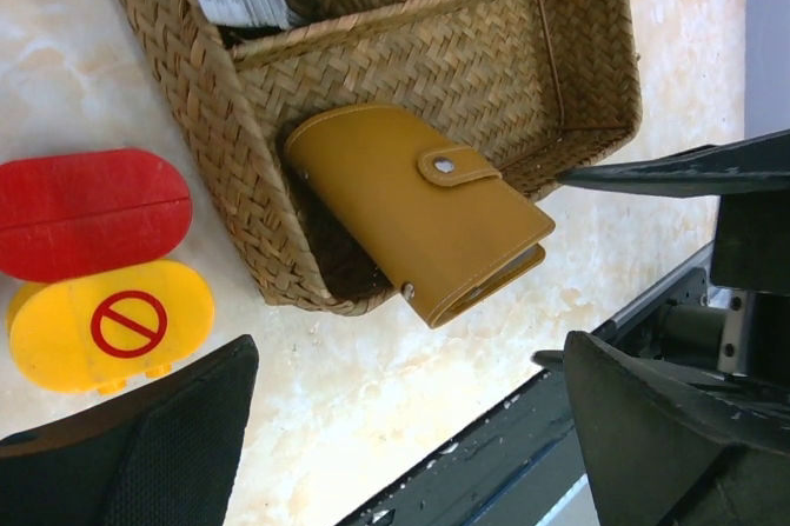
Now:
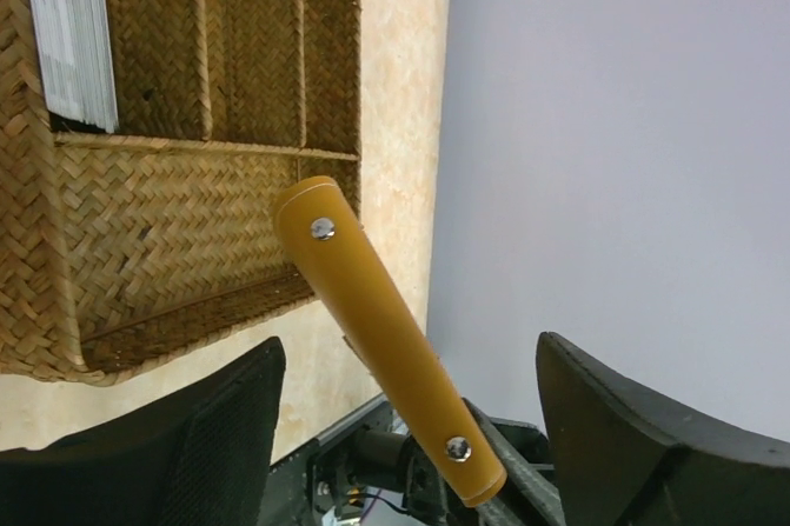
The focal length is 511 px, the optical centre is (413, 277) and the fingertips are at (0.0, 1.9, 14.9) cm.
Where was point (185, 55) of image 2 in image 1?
out of view
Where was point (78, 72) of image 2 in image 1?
out of view
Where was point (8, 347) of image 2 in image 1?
[270, 284]
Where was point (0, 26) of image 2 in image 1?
out of view
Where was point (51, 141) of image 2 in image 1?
[229, 60]
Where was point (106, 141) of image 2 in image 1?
[287, 40]
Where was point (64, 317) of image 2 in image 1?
[299, 252]
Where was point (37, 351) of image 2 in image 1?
[291, 286]
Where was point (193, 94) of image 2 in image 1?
out of view
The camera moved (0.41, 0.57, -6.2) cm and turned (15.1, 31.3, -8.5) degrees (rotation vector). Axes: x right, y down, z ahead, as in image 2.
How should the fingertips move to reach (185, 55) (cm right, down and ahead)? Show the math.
Same point in image 1: out of view, so can't triangulate
Depth ≈ 24.7 cm
Right of the camera ≈ -11.2 cm
Down from the camera ≈ -10.9 cm
Offset = (right, down, depth) − fingertips = (-11.2, -10.9, 24.7) − (0.0, 1.9, 14.9) = (-11.2, -12.8, 9.8) cm
Between the fingers? no
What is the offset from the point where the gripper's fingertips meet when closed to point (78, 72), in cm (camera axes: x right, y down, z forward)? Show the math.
Same point in image 1: out of view, so can't triangulate
Depth ≈ 18.1 cm
Right of the camera ≈ -12.1 cm
Down from the camera ≈ -7.4 cm
Offset = (right, down, depth) − fingertips = (-12.1, -7.4, 18.1) − (0.0, 1.9, 14.9) = (-12.1, -9.3, 3.2) cm
Between the fingers? no
